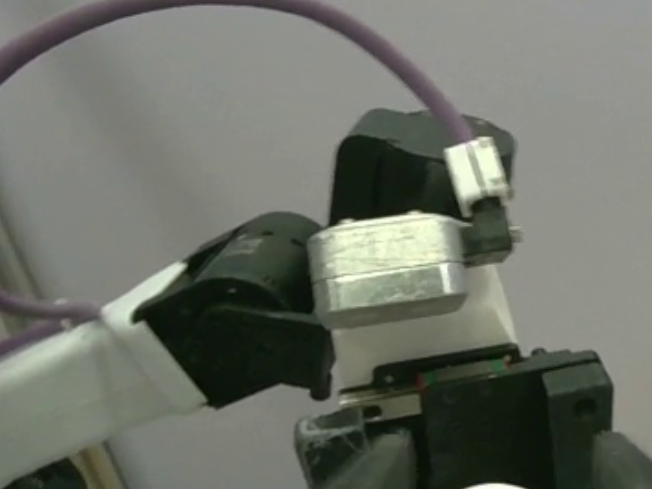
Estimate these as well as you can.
[INFO] the spot at column 375, row 26 z distance from camera (centimetres): 61.5
[INFO] the spot at column 73, row 223 observed depth (centimetres): 73.3
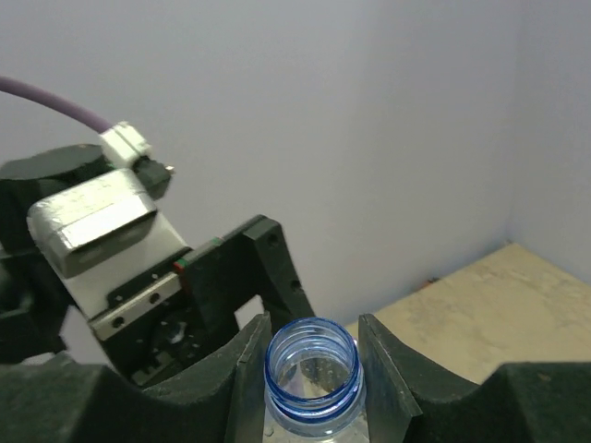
[INFO] the spot at column 126, row 281 z distance from camera (centimetres): 20.8
[INFO] the spot at column 286, row 133 observed depth (centimetres): 61.6
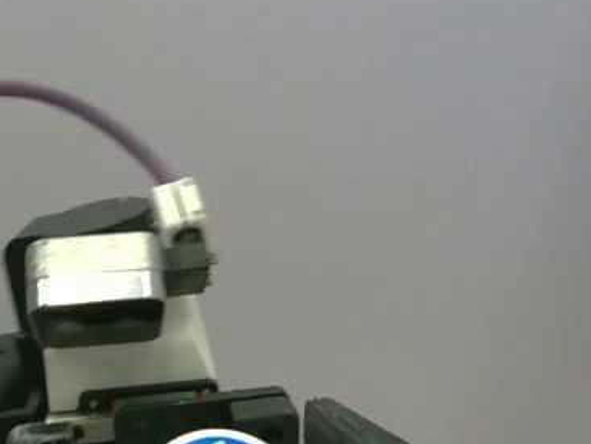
[INFO] the spot at column 169, row 321 z distance from camera (centimetres): 24.3
[INFO] the spot at column 151, row 391 observed depth (centimetres): 24.3
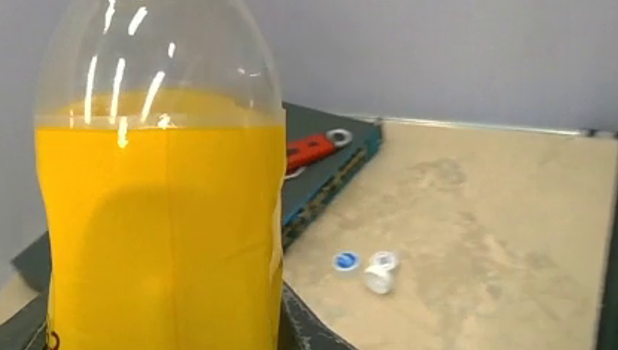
[INFO] the spot at column 157, row 200 z distance from camera (centimetres): 9.0
[INFO] the spot at column 227, row 91 observed depth (centimetres): 9.5
